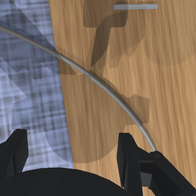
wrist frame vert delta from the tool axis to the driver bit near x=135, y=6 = Up 9cm.
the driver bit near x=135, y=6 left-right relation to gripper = Right.
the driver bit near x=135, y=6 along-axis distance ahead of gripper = 14cm.
